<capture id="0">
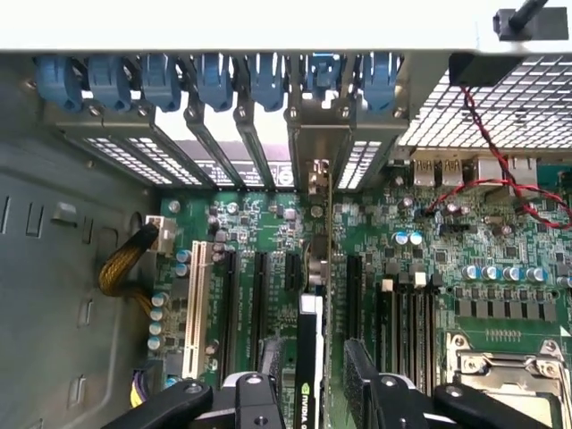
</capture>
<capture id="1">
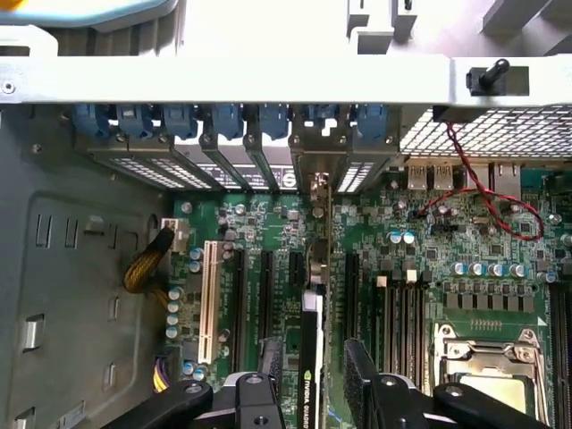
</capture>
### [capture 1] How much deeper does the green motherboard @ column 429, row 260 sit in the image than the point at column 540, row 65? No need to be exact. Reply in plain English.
The depth gap between the point at column 540, row 65 and the farther green motherboard @ column 429, row 260 is 6 inches.

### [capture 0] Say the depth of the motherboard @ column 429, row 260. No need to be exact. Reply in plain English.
Seen from the camera, the motherboard @ column 429, row 260 lies at a depth of 9 inches.

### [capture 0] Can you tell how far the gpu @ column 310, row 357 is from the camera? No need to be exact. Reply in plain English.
The range from the camera to the gpu @ column 310, row 357 is 6 inches.

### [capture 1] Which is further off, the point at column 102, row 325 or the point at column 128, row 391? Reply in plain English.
Measured from the camera, the farther of the point at column 102, row 325 and the point at column 128, row 391 is the point at column 128, row 391.

